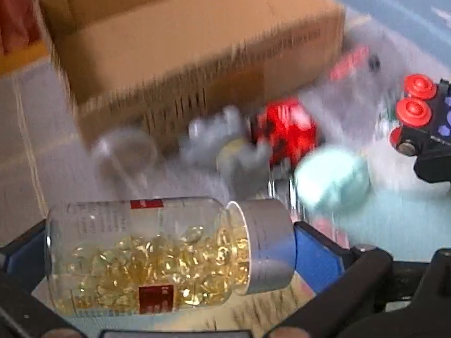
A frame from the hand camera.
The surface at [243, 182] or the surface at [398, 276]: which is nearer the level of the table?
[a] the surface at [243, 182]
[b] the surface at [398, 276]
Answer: a
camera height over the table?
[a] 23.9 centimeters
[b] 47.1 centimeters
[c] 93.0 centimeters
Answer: a
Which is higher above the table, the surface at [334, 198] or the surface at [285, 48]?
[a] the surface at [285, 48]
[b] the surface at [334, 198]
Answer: a
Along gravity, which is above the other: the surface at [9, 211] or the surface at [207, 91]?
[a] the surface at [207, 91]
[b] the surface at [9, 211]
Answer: a
